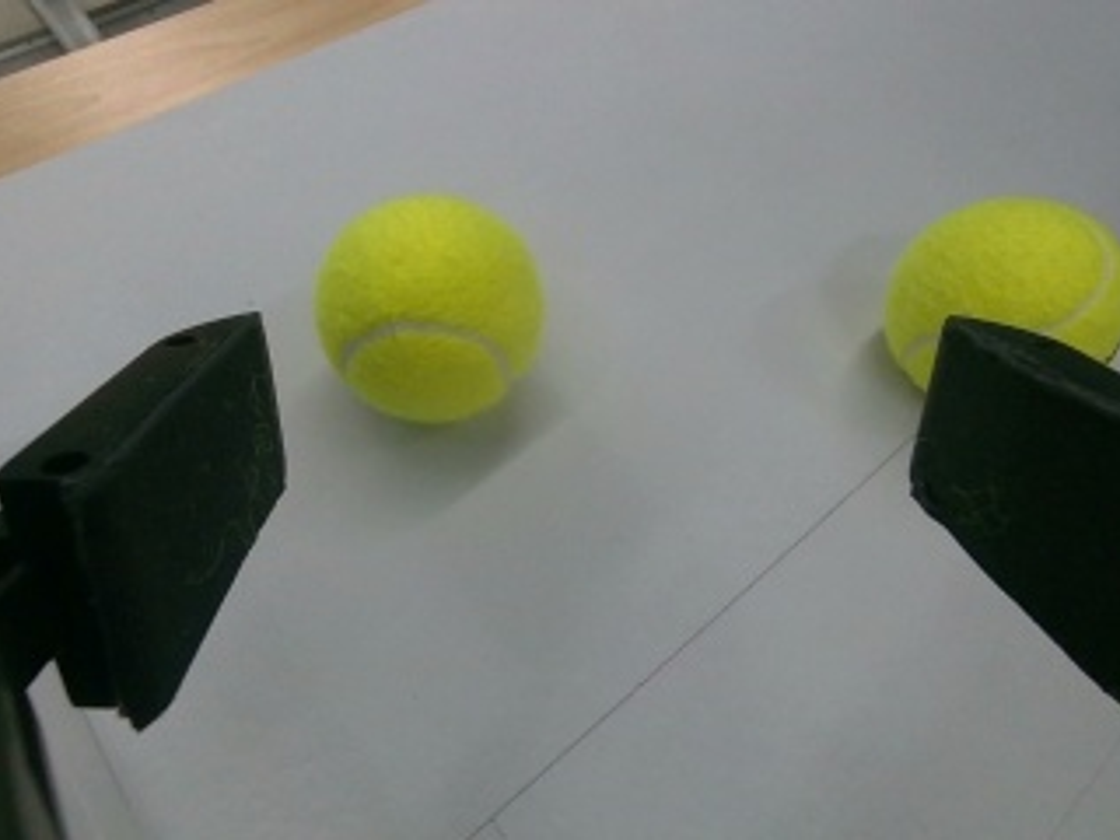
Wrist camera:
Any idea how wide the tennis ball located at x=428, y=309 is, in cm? 6 centimetres
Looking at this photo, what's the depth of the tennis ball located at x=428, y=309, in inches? 8 inches
